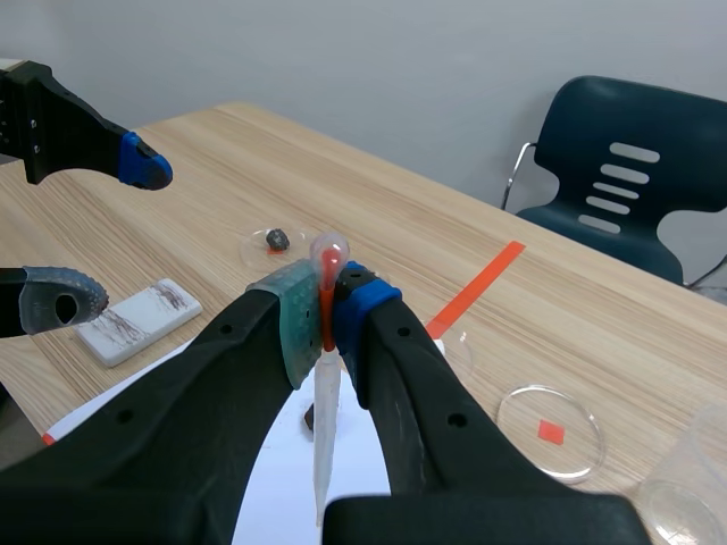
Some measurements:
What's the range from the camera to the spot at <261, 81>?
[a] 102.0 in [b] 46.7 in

[b]

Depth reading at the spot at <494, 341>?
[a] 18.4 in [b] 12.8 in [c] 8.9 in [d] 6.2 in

[a]

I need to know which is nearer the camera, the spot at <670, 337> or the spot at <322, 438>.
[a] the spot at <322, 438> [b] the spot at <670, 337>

[a]

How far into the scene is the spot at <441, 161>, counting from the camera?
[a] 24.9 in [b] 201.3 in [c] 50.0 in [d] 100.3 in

[c]

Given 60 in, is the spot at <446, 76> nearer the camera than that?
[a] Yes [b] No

[a]

